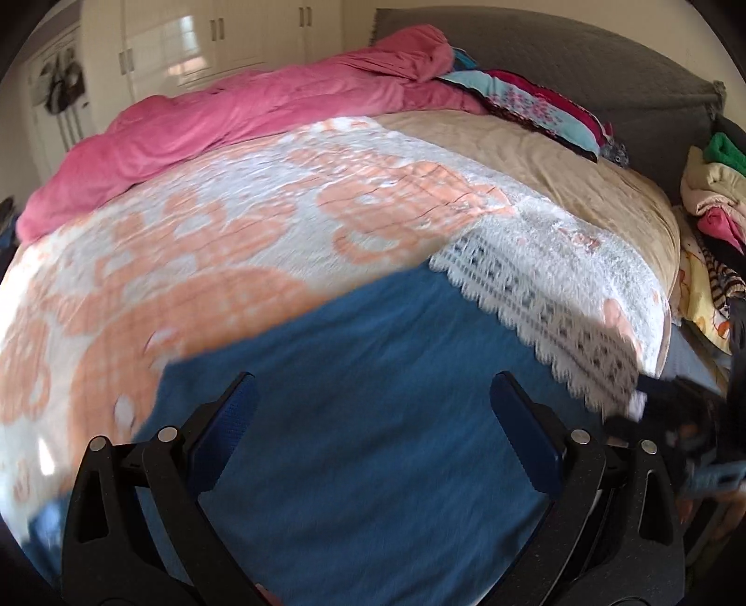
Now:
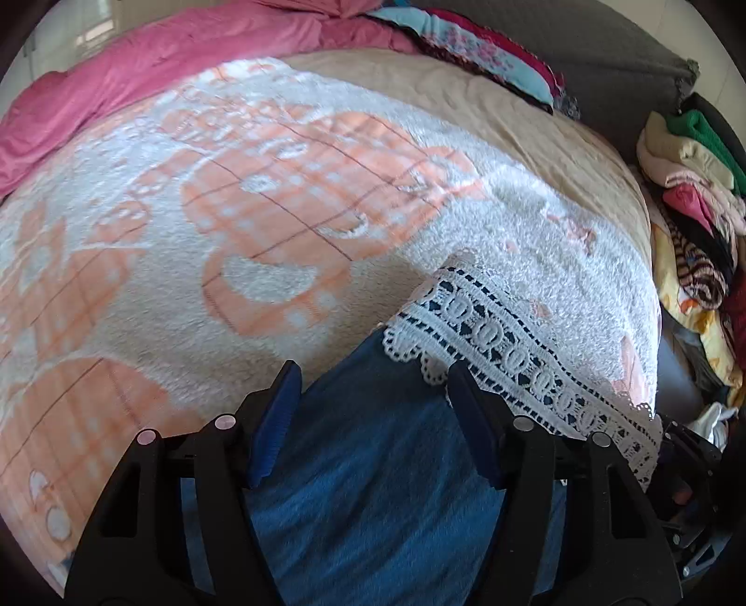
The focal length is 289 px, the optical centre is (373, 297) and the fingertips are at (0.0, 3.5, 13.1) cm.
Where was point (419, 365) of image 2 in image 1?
[446, 274]
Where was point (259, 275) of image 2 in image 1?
[367, 239]
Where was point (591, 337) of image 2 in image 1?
[573, 291]
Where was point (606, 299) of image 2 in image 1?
[594, 275]
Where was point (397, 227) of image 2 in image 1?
[447, 225]
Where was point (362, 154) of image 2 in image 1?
[430, 188]
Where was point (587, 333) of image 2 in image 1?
[570, 287]
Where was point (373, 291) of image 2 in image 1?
[428, 249]
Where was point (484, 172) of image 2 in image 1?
[514, 201]
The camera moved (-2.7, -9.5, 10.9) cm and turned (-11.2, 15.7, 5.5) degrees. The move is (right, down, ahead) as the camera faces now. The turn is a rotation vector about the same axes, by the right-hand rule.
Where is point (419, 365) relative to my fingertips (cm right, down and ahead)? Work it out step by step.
Match in image 1: (446, 274)
Lens distortion: small
With the camera's turn undone = (446, 274) rotated by (11.2, -15.7, -5.5) degrees = (361, 214)
Parallax in y = 214 - 365 = -151 px
Pixels from centre = 214 - 297 = -83 px
Depth = (focal length · move down - pixels from centre · move ahead) / parallax = (289 · (-9.5) - (-83) · 10.9) / (-151) = (-2745.5 - (-904.7)) / (-151) = -1840.8 / (-151) = 12.2 cm
Right of the camera = (x - centre x) · depth / focal length = (419 - 373) · 12.2 / 289 = 1.9 cm
Down from the camera = (y - centre y) · depth / focal length = (365 - 297) · 12.2 / 289 = 2.9 cm
From the fingertips = (right, down, depth) - fingertips = (1.9, 2.9, 12.2) - (0.0, 3.5, 13.1) = (1.9, -0.6, -0.9) cm
Between the fingers? maybe
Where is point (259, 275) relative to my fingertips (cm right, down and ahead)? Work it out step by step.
Match in image 1: (367, 239)
Lens distortion: small
With the camera's turn undone = (367, 239) rotated by (11.2, -15.7, -5.5) degrees = (273, 177)
Parallax in y = 177 - 275 = -98 px
Pixels from centre = 177 - 297 = -120 px
Depth = (focal length · move down - pixels from centre · move ahead) / parallax = (289 · (-9.5) - (-120) · 10.9) / (-98) = (-2745.5 - (-1308)) / (-98) = -1437.5 / (-98) = 14.7 cm
Right of the camera ≈ -6.1 cm
Down from the camera ≈ -1.2 cm
From the fingertips = (right, down, depth) - fingertips = (-6.1, -1.2, 14.7) - (0.0, 3.5, 13.1) = (-6.1, -4.7, 1.6) cm
Between the fingers? no
